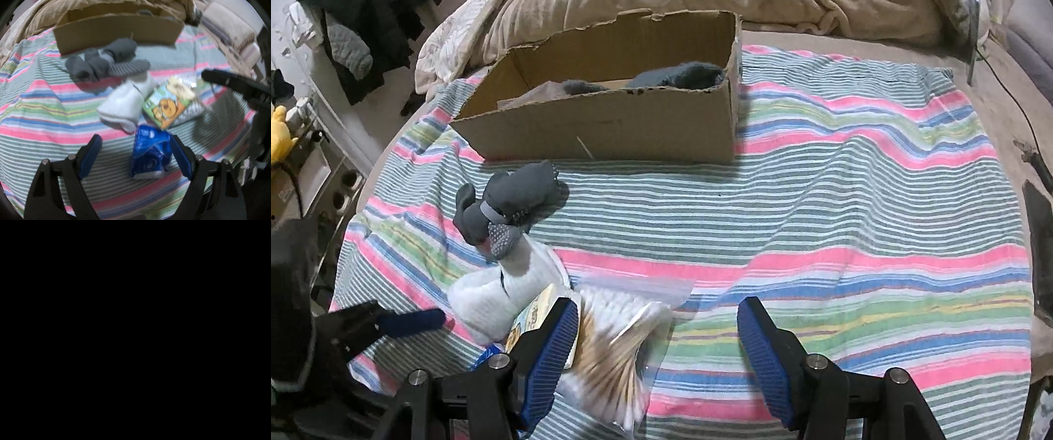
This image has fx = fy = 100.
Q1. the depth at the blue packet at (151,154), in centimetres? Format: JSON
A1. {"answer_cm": 12.1}

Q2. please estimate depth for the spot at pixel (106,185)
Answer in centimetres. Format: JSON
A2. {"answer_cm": 10.1}

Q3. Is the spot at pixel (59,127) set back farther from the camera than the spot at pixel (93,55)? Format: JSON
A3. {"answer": false}

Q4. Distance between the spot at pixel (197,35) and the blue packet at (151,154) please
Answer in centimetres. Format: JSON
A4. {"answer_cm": 47.6}

